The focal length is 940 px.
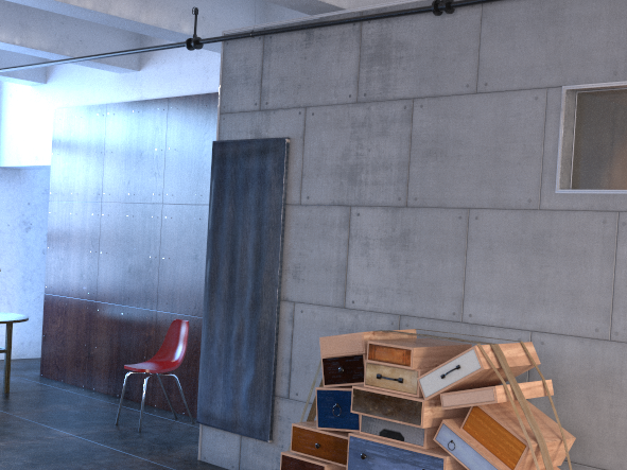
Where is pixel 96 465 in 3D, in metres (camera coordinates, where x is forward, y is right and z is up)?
(7.14, -1.62, -1.73)

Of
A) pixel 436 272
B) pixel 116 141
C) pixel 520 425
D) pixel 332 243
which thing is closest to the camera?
pixel 520 425

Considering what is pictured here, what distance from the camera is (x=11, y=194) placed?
12631mm

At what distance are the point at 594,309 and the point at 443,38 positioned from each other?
6.49ft

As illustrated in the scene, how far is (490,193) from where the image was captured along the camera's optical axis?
18.2 feet

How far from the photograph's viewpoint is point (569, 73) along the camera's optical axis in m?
5.20

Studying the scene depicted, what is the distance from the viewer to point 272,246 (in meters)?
6.89

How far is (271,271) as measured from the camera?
689cm

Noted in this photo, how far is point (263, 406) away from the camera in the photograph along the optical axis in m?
6.88

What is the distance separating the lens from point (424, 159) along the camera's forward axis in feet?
19.5

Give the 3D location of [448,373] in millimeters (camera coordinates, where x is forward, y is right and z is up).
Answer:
(4730, 687, -709)

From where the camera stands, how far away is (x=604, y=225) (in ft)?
16.4

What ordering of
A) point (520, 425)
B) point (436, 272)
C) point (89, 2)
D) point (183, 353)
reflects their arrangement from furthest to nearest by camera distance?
1. point (183, 353)
2. point (89, 2)
3. point (436, 272)
4. point (520, 425)

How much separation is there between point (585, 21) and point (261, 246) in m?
2.91

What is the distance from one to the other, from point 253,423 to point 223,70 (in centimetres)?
273

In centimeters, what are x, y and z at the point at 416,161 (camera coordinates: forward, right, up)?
(598, 66, 47)

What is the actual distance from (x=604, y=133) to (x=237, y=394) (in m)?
3.42

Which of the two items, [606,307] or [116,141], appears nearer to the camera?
[606,307]

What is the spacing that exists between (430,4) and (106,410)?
5.43 metres

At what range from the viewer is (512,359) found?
4778 mm

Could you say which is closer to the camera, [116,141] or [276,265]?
[276,265]

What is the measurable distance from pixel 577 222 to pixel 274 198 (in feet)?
8.22
